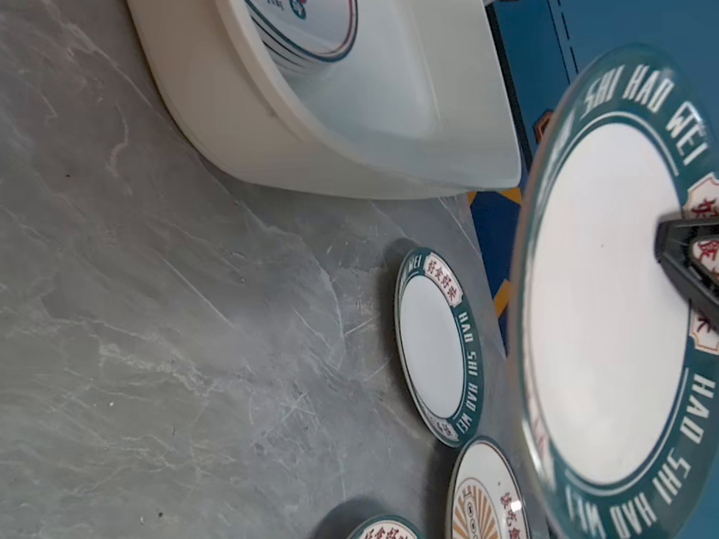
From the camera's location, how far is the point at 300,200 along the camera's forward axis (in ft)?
1.25

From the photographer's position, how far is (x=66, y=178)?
0.736 feet

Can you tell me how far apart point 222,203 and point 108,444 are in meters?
0.16

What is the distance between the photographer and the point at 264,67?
22.5 cm

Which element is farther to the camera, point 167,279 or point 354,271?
point 354,271

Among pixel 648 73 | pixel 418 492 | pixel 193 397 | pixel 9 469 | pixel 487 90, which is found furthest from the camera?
pixel 487 90

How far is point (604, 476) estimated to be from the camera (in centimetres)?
19.4

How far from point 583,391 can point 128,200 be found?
0.740 feet

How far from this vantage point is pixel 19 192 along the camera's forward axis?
8.02 inches

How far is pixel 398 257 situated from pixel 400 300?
5.8 centimetres

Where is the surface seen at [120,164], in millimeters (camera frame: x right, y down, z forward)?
(-127, -51, 252)

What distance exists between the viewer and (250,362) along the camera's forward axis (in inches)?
11.50

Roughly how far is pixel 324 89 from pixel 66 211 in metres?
0.28

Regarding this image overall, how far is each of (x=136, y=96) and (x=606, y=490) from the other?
0.939 ft

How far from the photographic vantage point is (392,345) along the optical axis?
17.52 inches

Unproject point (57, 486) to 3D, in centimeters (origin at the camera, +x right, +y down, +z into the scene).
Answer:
(-12.5, 8.4, 18.2)

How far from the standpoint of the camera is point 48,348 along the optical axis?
0.640 feet

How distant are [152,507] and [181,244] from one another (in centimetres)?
13.3

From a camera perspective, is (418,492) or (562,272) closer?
(562,272)

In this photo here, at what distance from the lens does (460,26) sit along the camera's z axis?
2.030 feet

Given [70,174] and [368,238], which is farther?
[368,238]

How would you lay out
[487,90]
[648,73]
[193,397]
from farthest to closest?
1. [487,90]
2. [193,397]
3. [648,73]

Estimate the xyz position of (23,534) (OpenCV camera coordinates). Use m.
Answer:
(-0.130, 0.096, 0.167)
